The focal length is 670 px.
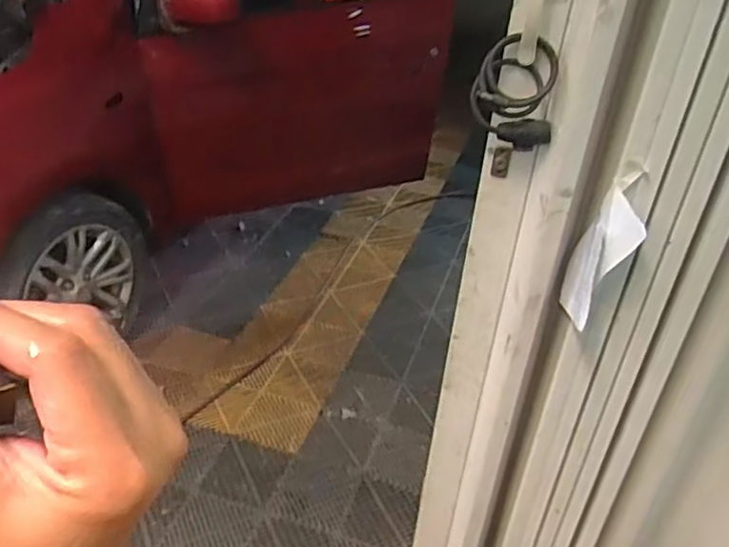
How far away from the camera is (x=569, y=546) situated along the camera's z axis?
42.89 inches

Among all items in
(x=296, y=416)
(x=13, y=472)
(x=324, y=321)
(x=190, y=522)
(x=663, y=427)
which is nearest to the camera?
(x=13, y=472)

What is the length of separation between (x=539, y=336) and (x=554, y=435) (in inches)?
5.70

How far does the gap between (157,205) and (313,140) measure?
57.4cm

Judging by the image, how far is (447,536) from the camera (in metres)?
1.21

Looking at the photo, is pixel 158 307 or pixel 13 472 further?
pixel 158 307

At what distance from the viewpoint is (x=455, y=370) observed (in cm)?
103.9

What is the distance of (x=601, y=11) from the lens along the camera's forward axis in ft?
2.12

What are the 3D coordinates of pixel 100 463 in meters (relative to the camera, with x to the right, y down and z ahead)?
(-0.083, 0.060, 0.211)

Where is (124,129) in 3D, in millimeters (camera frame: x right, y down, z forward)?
(-627, -377, 1748)

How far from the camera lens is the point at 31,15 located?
58.96 inches

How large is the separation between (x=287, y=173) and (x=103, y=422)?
2.18 m

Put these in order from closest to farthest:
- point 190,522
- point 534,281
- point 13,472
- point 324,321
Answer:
point 13,472, point 534,281, point 190,522, point 324,321

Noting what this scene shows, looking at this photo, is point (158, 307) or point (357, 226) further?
point (357, 226)

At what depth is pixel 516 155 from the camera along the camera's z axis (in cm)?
82.0

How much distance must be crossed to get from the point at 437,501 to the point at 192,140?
1.60 metres

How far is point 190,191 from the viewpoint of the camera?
244.0cm

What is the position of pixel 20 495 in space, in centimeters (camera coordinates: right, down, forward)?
(-10.9, 7.0, 21.2)

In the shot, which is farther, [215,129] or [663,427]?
[215,129]

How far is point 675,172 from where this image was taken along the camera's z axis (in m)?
0.70

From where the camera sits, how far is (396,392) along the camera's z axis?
6.386 ft

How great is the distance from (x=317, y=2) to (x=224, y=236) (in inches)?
35.45

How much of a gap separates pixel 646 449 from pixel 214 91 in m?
1.73
